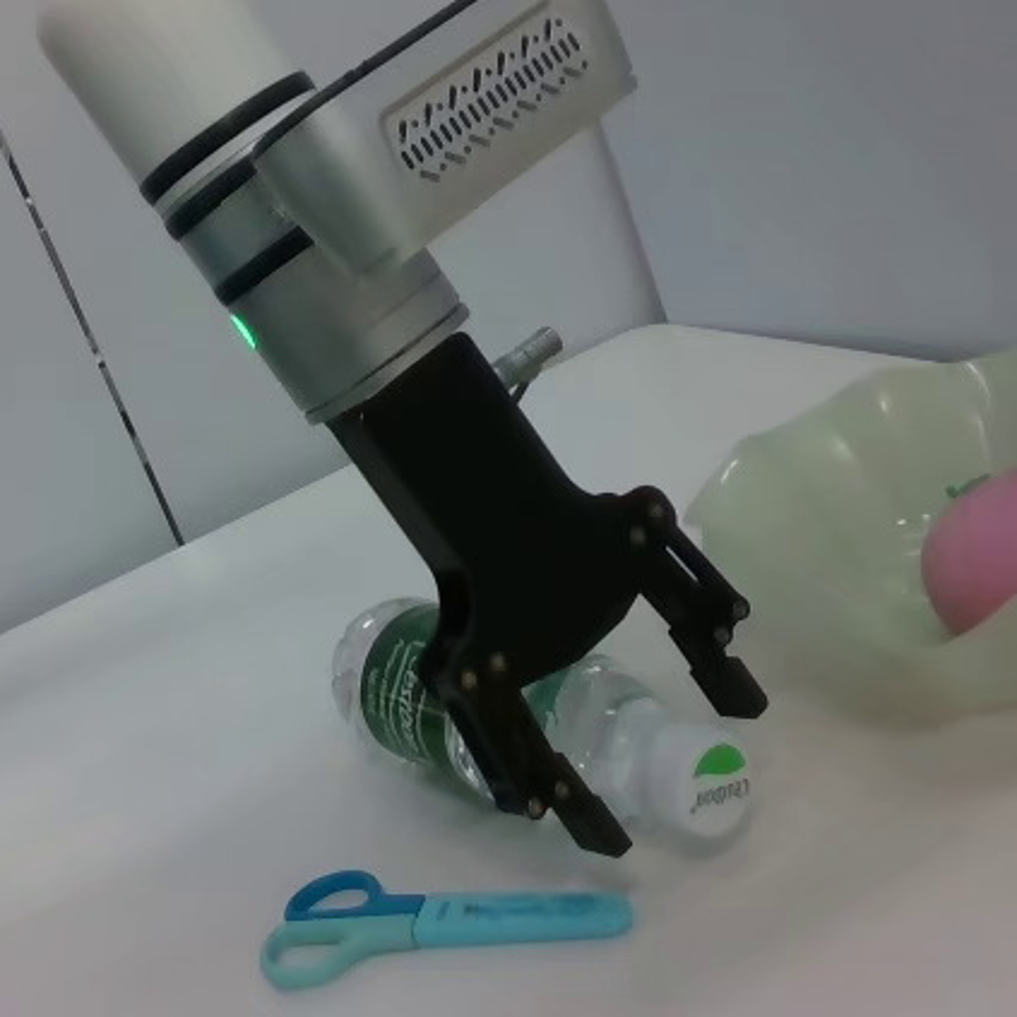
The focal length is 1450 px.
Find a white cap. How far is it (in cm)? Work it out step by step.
Position in the image: (696, 787)
Edge pixels: (643, 783), (751, 783)
Size in pixels = 751 - 643 = 108 px
Real size ~ 3.2 cm
Depth = focal length * real size / size in pixels = 1450 * 3.2 / 108 = 43.0 cm
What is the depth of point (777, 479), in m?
0.572
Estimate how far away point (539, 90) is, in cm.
34.2
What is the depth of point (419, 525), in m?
0.392
